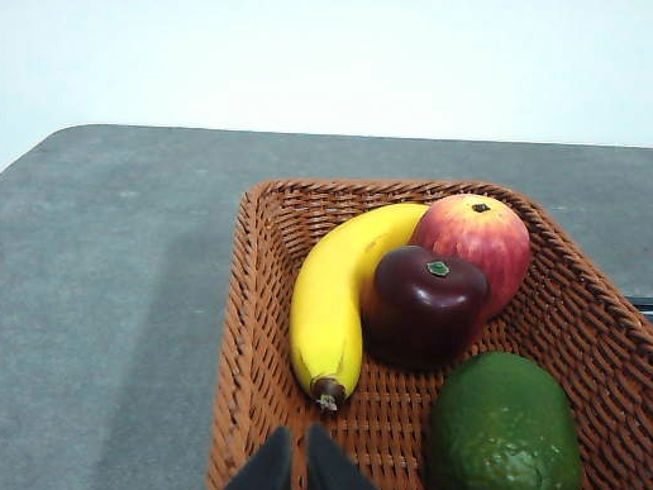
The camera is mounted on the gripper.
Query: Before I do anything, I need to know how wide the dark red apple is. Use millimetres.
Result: 57 millimeters wide.
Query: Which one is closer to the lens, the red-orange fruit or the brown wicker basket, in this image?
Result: It's the brown wicker basket.
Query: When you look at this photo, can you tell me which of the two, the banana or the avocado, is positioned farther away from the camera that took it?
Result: That's the banana.
